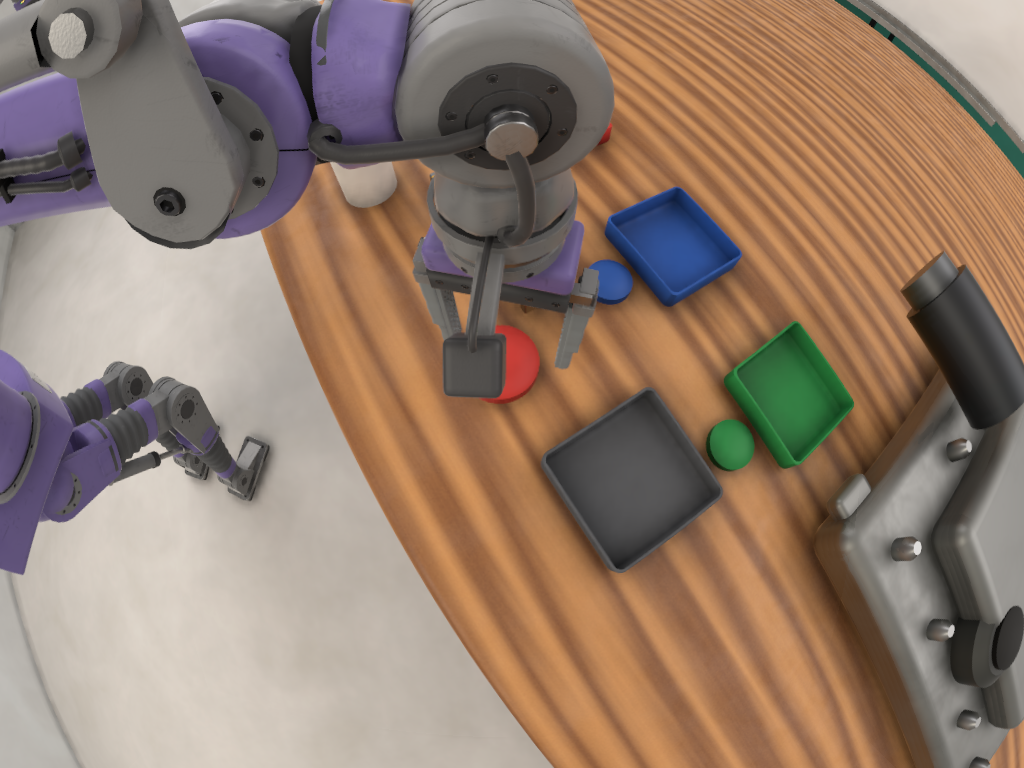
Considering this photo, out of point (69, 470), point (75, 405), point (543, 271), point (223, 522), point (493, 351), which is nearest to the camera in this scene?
point (493, 351)

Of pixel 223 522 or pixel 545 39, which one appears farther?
pixel 223 522

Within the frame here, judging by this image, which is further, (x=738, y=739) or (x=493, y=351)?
(x=738, y=739)

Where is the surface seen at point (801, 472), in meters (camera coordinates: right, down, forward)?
(0.288, 0.088, 0.377)

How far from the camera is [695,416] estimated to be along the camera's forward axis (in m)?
0.40

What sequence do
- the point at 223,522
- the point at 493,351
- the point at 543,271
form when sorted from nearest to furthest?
the point at 493,351, the point at 543,271, the point at 223,522

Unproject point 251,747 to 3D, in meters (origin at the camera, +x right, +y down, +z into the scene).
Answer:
(-0.761, 1.061, 0.849)

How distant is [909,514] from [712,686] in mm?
244

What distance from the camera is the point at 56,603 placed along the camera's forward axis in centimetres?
92.9

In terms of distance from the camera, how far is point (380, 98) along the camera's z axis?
4.20 inches

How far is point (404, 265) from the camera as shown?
0.45 meters

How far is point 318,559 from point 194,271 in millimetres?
1161

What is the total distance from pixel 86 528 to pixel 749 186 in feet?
6.80

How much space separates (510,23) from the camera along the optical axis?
88 mm

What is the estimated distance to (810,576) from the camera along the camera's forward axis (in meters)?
0.34

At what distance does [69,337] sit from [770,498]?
2.40 meters

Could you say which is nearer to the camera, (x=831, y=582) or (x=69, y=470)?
(x=831, y=582)

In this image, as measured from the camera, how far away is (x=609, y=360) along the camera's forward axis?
16.37 inches

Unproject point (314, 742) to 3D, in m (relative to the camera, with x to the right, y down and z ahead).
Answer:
(-0.543, 0.985, 0.875)

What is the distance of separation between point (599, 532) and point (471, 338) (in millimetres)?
258

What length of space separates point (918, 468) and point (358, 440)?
54.2 cm

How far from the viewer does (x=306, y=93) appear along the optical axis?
10.3 centimetres

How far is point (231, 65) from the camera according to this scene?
0.276 ft
